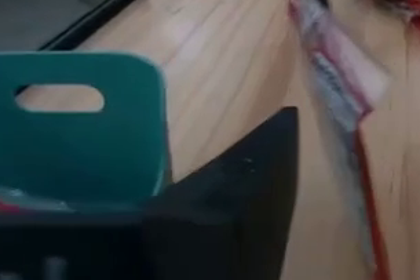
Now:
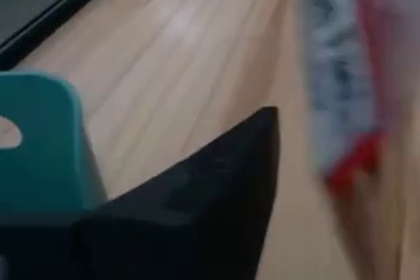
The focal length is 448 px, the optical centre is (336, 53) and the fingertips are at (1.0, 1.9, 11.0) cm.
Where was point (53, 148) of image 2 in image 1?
[136, 113]
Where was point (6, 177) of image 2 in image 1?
[87, 135]
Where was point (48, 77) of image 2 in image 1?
[135, 57]
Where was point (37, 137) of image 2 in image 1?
[121, 104]
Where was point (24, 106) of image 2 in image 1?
[110, 79]
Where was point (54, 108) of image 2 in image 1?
[140, 81]
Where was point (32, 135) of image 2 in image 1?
[116, 102]
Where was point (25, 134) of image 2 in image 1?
[108, 101]
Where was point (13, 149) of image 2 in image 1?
[97, 113]
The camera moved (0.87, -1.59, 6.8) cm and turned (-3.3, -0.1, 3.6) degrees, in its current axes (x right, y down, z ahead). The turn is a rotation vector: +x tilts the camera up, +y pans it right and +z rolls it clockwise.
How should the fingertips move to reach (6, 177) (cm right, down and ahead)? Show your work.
In image 1: (87, 135)
Lens distortion: small
With the camera's turn undone = (87, 135) rotated by (3.3, 0.1, -3.6) degrees = (95, 124)
Shift in x = 95 - 6 = 89 px
Pixels from centre = 95 - 336 = -241 px
Depth = (focal length · move right - pixels from centre · move ahead) / shift = (448 · 0.87 - (-241) · 6.8) / 89 = (389.76 - (-1638.8)) / 89 = 2028.56 / 89 = 22.8 cm
Right of the camera ≈ -17.1 cm
Down from the camera ≈ 6.4 cm
Offset = (right, down, depth) - fingertips = (-17.1, 6.4, 22.8) - (1.0, 1.9, 11.0) = (-18.1, 4.5, 11.8) cm
Would the fingertips close on that exact spot? no
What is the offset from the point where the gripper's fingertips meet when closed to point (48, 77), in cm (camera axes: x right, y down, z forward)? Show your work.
In image 1: (135, 57)
Lens distortion: small
With the camera's turn undone = (135, 57) rotated by (3.3, 0.1, -3.6) degrees = (136, 44)
Shift in x = 136 - 48 = 88 px
Pixels from centre = 136 - 336 = -200 px
Depth = (focal length · move right - pixels from centre · move ahead) / shift = (448 · 0.87 - (-200) · 6.8) / 88 = (389.76 - (-1360)) / 88 = 1749.76 / 88 = 19.9 cm
Right of the camera = (x - centre x) · depth / focal length = (48 - 336) · 19.9 / 448 = -12.8 cm
Down from the camera = (y - centre y) · depth / focal length = (77 - 53) · 19.9 / 448 = 1.1 cm
Offset = (right, down, depth) - fingertips = (-12.8, 1.1, 19.9) - (1.0, 1.9, 11.0) = (-13.8, -0.8, 8.9) cm
Would the fingertips close on that exact spot? no
